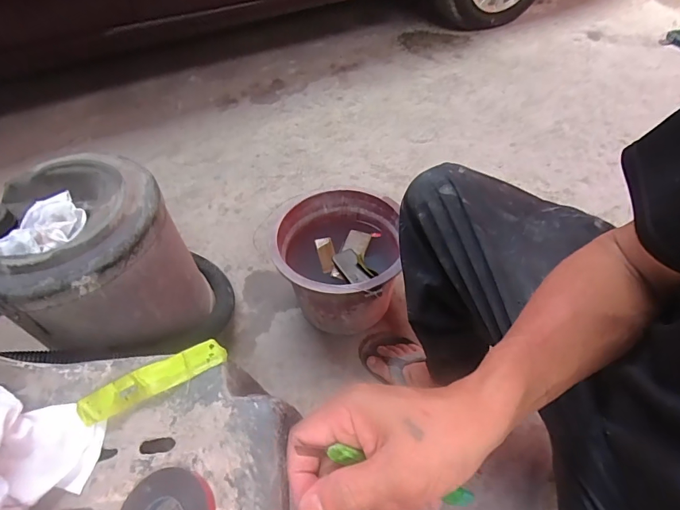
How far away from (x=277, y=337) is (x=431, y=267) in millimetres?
459

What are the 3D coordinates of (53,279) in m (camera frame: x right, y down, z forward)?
(-0.368, 0.032, 0.515)

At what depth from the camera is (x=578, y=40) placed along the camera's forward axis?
1.620 m

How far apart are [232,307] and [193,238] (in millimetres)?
302

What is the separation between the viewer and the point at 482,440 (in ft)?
0.759

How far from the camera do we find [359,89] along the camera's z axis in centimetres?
145.8

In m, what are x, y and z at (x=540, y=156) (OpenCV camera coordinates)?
(0.607, -0.298, 1.209)

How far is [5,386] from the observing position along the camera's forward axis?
0.396 meters

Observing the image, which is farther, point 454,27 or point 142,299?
point 454,27

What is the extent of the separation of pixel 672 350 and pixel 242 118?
1.332 meters

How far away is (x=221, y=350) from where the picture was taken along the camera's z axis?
1.373ft

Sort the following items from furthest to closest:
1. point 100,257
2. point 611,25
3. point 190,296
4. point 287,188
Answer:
point 611,25
point 287,188
point 190,296
point 100,257

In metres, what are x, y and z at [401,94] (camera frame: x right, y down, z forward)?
(0.221, -0.579, 1.443)

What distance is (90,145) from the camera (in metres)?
1.367

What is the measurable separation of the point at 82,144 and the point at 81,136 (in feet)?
0.124

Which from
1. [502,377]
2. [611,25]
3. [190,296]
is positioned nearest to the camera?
[502,377]

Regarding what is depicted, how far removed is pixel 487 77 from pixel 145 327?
1381 mm

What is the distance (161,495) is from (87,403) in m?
0.121

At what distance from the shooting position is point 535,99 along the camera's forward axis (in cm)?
141.5

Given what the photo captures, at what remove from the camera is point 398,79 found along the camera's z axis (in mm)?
1511

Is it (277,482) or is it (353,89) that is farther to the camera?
(353,89)

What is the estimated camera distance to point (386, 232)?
0.835m
